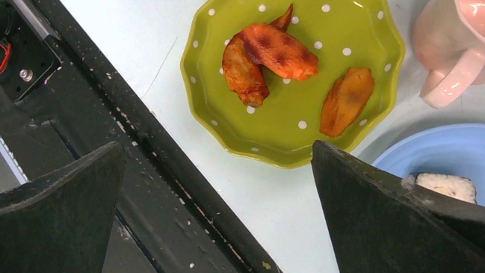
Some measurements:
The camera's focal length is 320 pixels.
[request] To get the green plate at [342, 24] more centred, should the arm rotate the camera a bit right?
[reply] Yes
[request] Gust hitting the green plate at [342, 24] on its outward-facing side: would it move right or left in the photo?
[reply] Left
